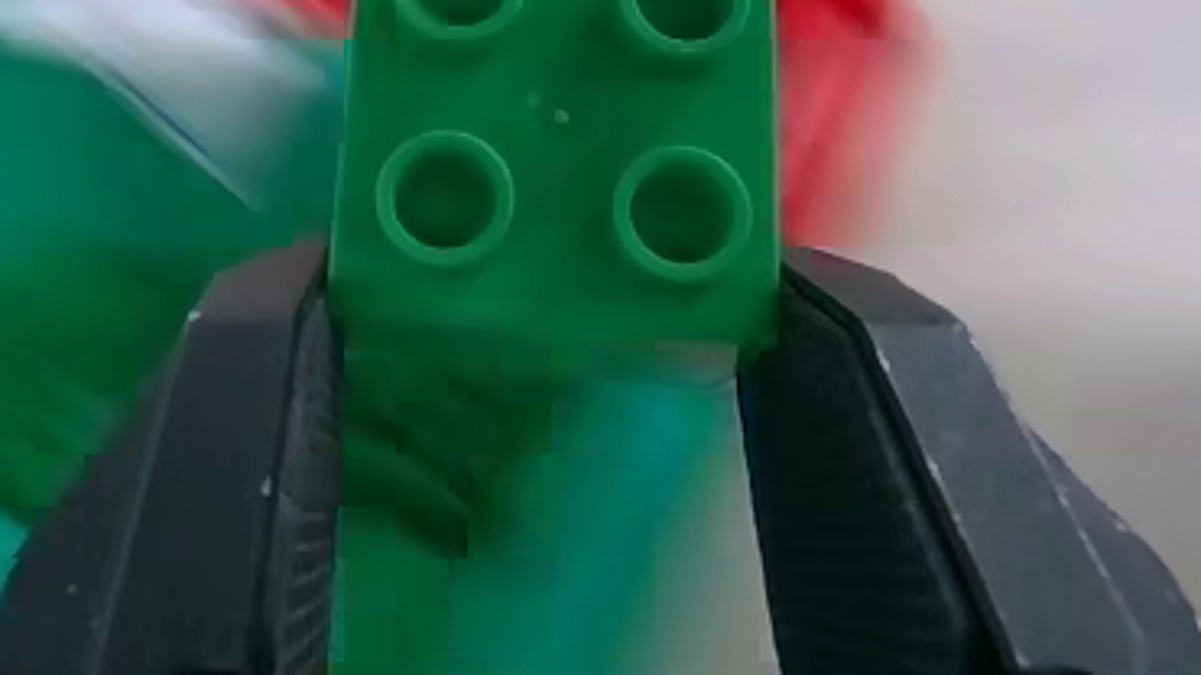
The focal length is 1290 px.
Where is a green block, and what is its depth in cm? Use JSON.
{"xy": [553, 150], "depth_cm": 9.3}
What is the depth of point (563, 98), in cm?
9.4
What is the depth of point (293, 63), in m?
0.247
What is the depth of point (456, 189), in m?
0.092
